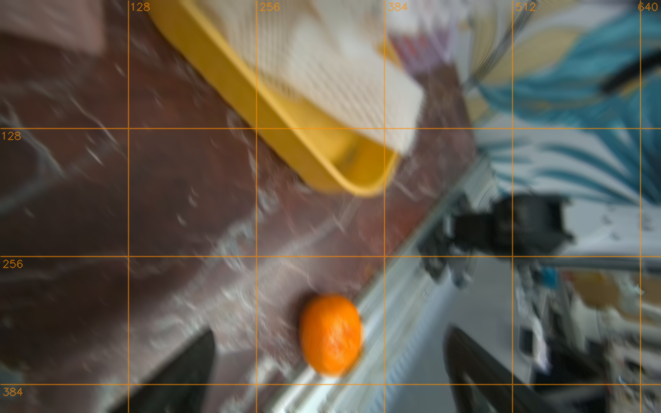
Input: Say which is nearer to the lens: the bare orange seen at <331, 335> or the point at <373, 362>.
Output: bare orange seen at <331, 335>
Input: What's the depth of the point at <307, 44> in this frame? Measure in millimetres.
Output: 188
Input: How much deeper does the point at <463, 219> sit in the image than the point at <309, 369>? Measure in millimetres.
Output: 155
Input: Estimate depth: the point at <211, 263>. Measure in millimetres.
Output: 182
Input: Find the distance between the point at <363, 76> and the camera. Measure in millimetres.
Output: 197
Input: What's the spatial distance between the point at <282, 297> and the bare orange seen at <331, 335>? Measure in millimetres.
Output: 55
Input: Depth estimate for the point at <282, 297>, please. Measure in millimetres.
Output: 217
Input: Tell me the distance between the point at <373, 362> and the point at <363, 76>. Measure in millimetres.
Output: 292
